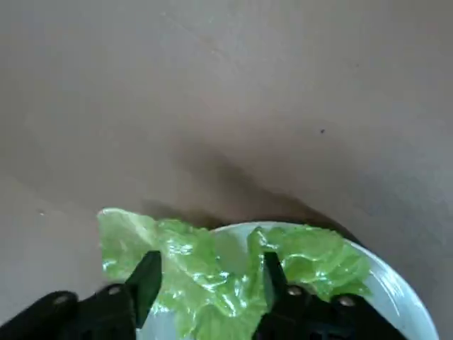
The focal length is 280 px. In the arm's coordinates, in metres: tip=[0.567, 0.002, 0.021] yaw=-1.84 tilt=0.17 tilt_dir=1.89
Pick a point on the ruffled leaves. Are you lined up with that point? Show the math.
Ruffled leaves: at (211, 263)
Going straight down, the gripper lands at: (213, 263)
Offset right in the picture ~ 0.000 m
Offset up in the picture ~ 0.002 m
Picture right, in the arm's axes = (cos(yaw), sin(yaw)) = (cos(-1.84), sin(-1.84)) = (-0.266, -0.964)
Picture up, in the arm's axes = (-sin(yaw), cos(yaw)) = (0.964, -0.266)
Move = offset right * picture right + offset up * picture up = 0.000 * (-0.266, -0.964) + 0.002 * (0.964, -0.266) = (0.002, -0.001) m
New position = tip + move = (0.567, 0.002) + (0.002, -0.001) = (0.569, 0.001) m
Distance to move = sqrt(0.002**2 + (-0.001)**2) = 0.002 m
Lined up (within 0.02 m)? 0.002 < 0.02, so yes
